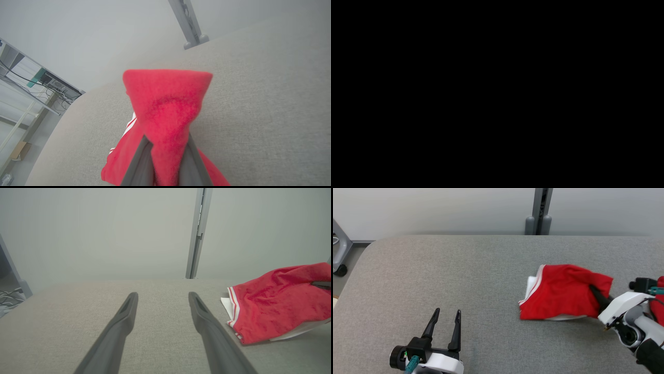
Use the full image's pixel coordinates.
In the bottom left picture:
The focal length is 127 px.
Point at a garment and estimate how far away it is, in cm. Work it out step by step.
Pixel: (279, 301)
Edge pixels: (272, 270), (290, 337)
Span in pixels = √((290 - 272)² + (337 - 270)²) = 69 px
Real span ≈ 14.0 cm
Distance = focal length · real span / span in pixels = 127 · 14.0 / 69 = 25.8 cm
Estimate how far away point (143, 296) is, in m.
0.343
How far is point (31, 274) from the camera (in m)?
0.674
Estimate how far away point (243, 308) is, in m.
0.284
